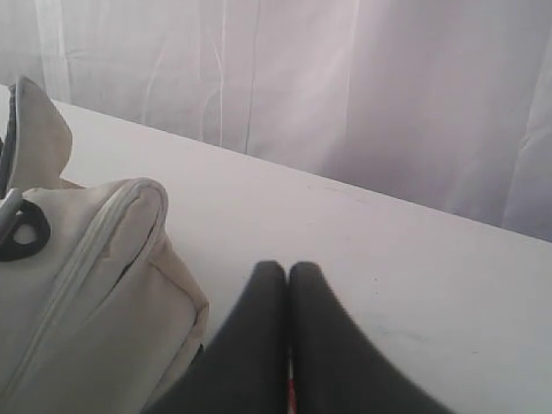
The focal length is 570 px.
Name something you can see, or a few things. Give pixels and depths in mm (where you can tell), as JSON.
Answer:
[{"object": "D-ring", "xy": [14, 235]}, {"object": "table", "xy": [428, 261], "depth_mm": 672}]

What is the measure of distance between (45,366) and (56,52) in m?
0.854

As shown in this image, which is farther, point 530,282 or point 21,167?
point 530,282

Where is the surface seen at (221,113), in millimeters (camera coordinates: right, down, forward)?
(-90, -155, 925)

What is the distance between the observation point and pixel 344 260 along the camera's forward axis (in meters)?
0.661

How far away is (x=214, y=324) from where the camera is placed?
557 mm

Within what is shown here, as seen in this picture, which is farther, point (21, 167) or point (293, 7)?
point (293, 7)

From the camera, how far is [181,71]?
0.922m

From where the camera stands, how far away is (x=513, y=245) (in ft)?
2.356

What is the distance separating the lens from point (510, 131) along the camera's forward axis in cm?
74.0

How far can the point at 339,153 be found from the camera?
861 millimetres

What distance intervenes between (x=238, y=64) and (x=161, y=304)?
48.1 centimetres

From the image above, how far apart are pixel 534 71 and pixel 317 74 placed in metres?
0.288

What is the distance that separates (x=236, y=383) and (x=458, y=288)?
0.597m

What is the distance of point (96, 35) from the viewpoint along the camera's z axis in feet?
3.166

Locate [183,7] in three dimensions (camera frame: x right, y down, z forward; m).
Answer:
(-0.145, -0.312, 0.866)

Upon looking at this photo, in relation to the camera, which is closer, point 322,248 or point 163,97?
point 322,248

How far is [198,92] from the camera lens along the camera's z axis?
3.039ft
